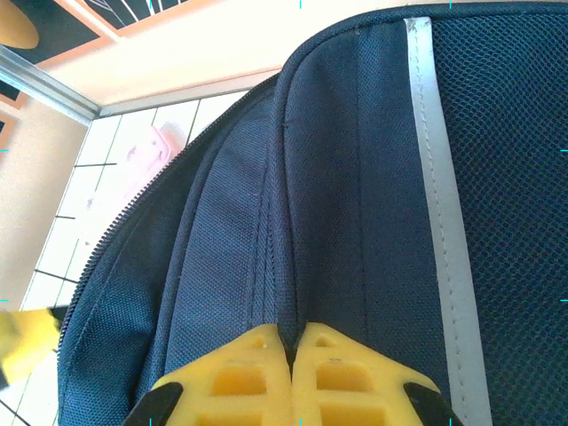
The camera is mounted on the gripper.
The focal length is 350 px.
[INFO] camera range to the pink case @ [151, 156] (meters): 0.537
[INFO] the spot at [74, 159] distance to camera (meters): 0.696
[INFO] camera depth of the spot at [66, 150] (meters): 0.688
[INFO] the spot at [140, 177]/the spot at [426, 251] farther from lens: spot at [140, 177]
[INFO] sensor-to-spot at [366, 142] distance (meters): 0.146
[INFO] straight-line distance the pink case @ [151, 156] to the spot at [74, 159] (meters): 0.269
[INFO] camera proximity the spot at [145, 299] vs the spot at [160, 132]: spot at [145, 299]
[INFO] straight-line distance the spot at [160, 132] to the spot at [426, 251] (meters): 0.502
